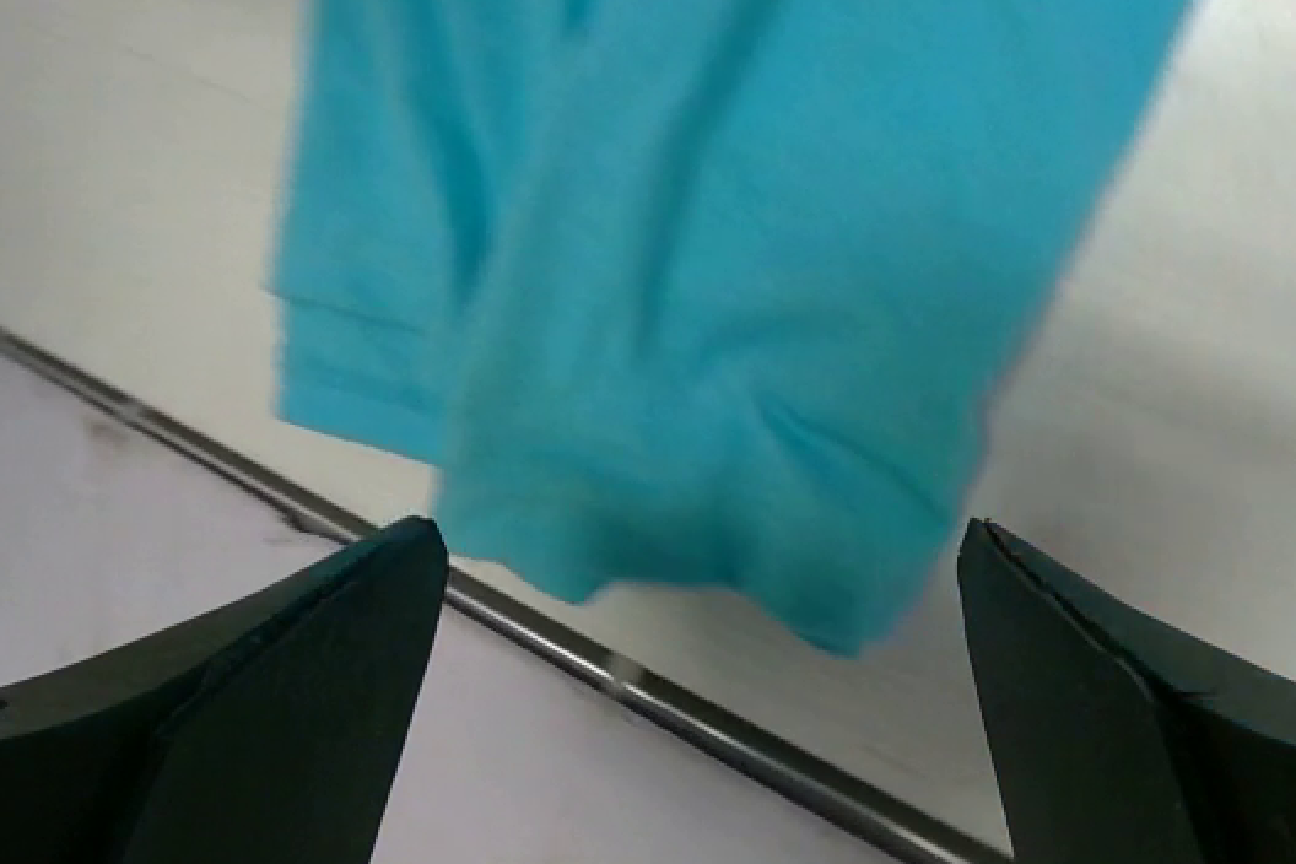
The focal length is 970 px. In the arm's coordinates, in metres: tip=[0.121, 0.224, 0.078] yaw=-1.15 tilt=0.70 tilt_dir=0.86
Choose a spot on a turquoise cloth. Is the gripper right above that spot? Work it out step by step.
Turquoise cloth: at (710, 143)
Where the gripper would land: (798, 459)
Gap right in the picture ≈ -0.019 m
Gap up in the picture ≈ 0.062 m
Picture right, in the arm's axes = (cos(yaw), sin(yaw)) = (cos(-1.15), sin(-1.15)) = (0.408, -0.913)
Picture up, in the arm's axes = (-sin(yaw), cos(yaw)) = (0.913, 0.408)
Move = gap right · picture right + gap up · picture up = -0.019 · (0.408, -0.913) + 0.062 · (0.913, 0.408) = (0.049, 0.043) m
New position = tip + move = (0.121, 0.224) + (0.049, 0.043) = (0.170, 0.267) m
Distance to move = √(0.049² + 0.043²) = 0.065 m
Lined up (within 0.02 m)? 0.065 ≥ 0.02, so no
